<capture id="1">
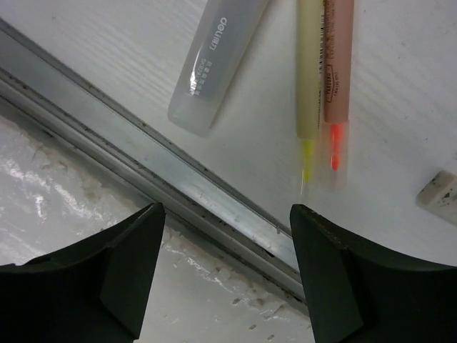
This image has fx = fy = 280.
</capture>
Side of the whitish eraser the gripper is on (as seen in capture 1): left
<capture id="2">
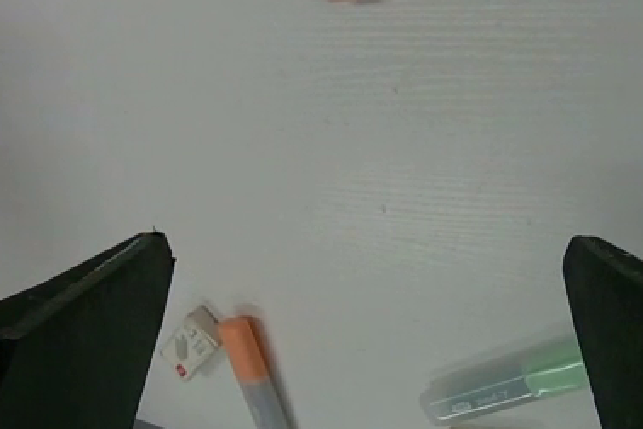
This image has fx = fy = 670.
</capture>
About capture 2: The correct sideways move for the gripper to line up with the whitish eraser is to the left.
